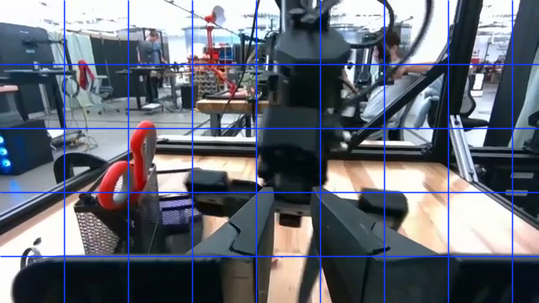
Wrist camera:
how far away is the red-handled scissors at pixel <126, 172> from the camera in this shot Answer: 9.3 inches
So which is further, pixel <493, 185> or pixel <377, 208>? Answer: Pixel <493, 185>
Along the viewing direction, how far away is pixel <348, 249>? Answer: 2.7 inches
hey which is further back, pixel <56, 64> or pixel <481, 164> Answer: Pixel <56, 64>
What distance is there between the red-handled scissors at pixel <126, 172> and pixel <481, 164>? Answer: 27.7 inches
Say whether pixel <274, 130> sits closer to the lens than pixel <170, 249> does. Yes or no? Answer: Yes
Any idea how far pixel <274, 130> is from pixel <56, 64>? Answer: 180.4 inches
